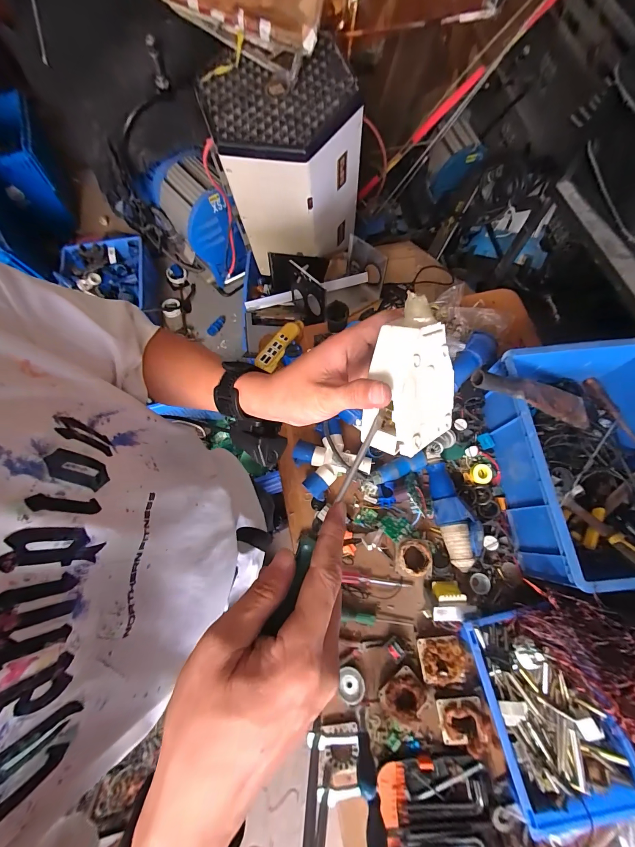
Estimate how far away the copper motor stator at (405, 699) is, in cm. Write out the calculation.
Edges: (384, 684), (420, 720)
Actual size: about 10.3 cm
Size in the image = sqrt((420 - 384)^2 + (720 - 684)^2) = 51 px
Focal length: about 320 px
Distance = focal length * actual size / size in the image = 320 * 10.3 / 51 = 64.6 cm
